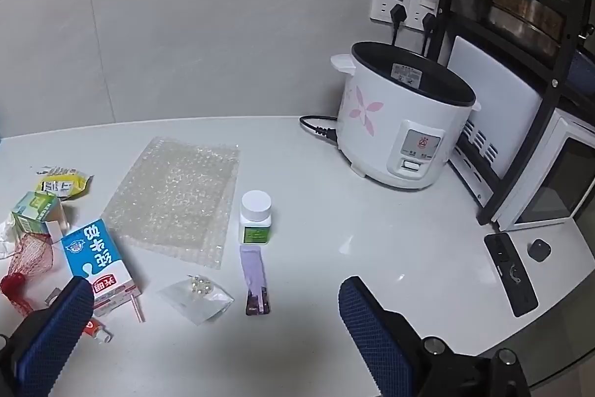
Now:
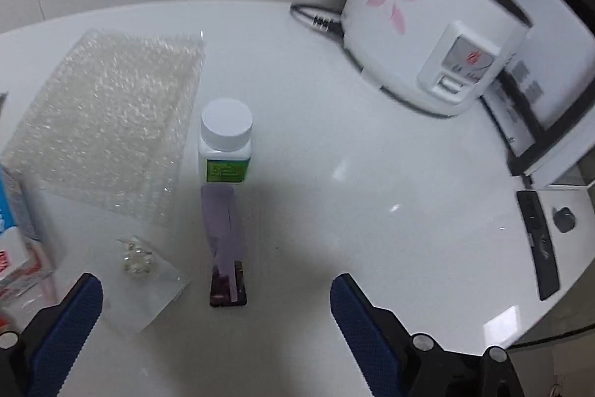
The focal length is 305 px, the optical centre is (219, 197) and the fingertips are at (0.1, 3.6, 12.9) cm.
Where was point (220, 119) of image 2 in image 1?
[251, 202]
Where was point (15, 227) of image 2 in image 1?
[120, 260]
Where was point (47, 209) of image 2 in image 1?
[134, 256]
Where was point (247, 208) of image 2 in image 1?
[270, 258]
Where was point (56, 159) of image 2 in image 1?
[142, 225]
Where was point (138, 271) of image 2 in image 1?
[200, 293]
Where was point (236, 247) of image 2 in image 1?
[263, 280]
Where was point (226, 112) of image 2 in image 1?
[255, 197]
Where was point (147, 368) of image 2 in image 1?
[205, 353]
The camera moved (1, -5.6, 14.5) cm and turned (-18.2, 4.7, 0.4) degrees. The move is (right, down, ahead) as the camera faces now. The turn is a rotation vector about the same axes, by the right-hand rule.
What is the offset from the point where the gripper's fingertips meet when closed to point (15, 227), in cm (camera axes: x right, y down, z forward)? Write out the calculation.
Same point in image 1: (120, 260)
Lens distortion: too large to triangulate
Depth by eye ≈ 18.9 cm
Right of the camera ≈ -15.2 cm
Down from the camera ≈ 2.3 cm
From the fingertips = (right, down, depth) − fingertips = (-15.2, 2.3, 18.9) − (0.1, 3.6, 12.9) = (-15.3, -1.3, 6.0) cm
Is that point where the fingertips would close? no
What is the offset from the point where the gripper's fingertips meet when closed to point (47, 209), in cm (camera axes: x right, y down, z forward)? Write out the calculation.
Same point in image 1: (134, 256)
Lens distortion: too large to triangulate
Depth by eye ≈ 24.1 cm
Right of the camera ≈ -15.3 cm
Down from the camera ≈ 1.1 cm
From the fingertips = (right, down, depth) − fingertips = (-15.3, 1.1, 24.1) − (0.1, 3.6, 12.9) = (-15.4, -2.5, 11.2) cm
Is that point where the fingertips would close? no
